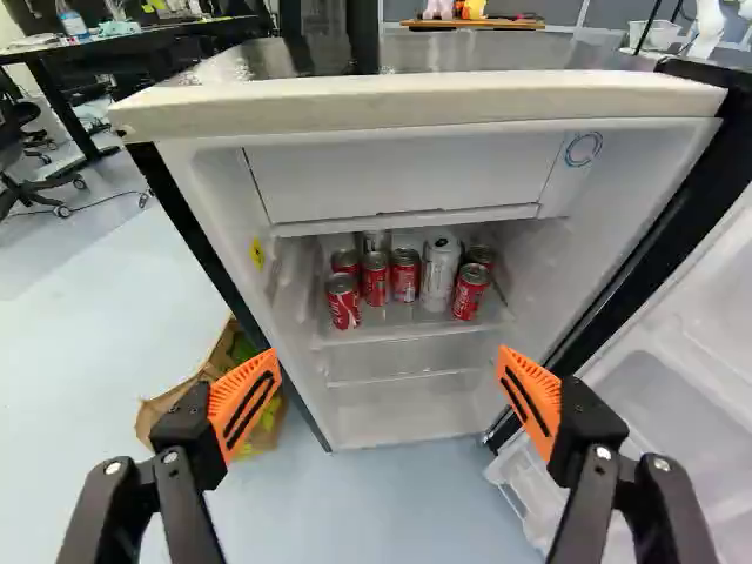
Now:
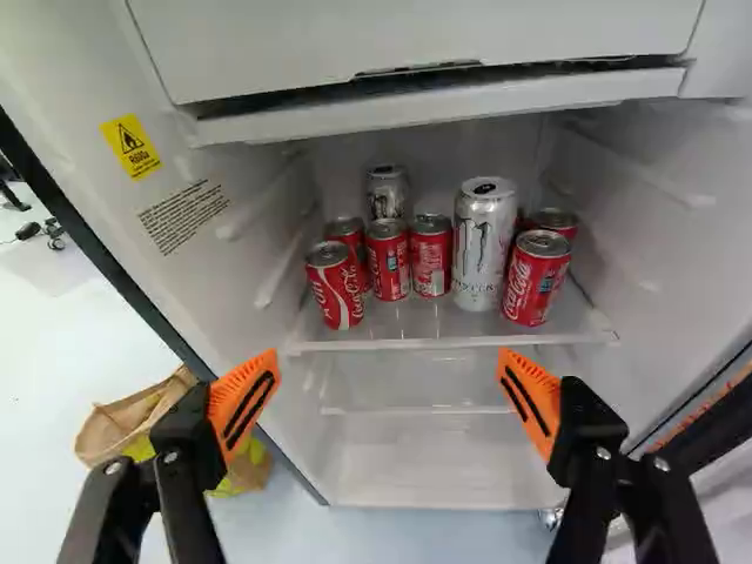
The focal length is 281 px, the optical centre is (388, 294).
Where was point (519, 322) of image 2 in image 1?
[462, 318]
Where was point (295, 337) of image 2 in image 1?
[315, 338]
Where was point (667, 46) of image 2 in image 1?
[530, 199]
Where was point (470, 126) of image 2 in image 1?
hidden
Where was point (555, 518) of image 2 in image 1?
[488, 438]
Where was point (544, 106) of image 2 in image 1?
[472, 222]
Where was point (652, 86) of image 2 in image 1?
[523, 214]
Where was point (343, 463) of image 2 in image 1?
[339, 421]
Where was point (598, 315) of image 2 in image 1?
[507, 311]
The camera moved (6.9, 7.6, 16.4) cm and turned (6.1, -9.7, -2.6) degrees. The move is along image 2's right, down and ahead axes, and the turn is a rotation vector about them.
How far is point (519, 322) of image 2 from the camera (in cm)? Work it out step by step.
In image 1: (462, 318)
Lens distortion: small
Corrected for the turn = (462, 318) rotated by (-6.1, 9.7, 2.6) degrees = (516, 356)
Parallax in y = 356 − 322 = 34 px
Pixels from centre = 356 − 294 = 62 px
Depth = (focal length × move down − pixels from centre × move ahead) / parallax = (281 × 7.6 − 62 × 16.4) / 34 = (2135.6 − 1016.8) / 34 = 1118.8 / 34 = 32.9 cm
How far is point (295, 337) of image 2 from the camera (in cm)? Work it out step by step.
In image 1: (315, 338)
Lens distortion: small
Corrected for the turn = (315, 338) rotated by (-6.1, 9.7, 2.6) degrees = (361, 365)
Parallax in x = 361 − 295 = 66 px
Pixels from centre = 361 − 388 = -27 px
Depth = (focal length × move right − pixels from centre × move ahead) / parallax = (281 × 6.9 − (-27) × 16.4) / 66 = (1938.9 − (-442.8)) / 66 = 2381.7 / 66 = 36.1 cm
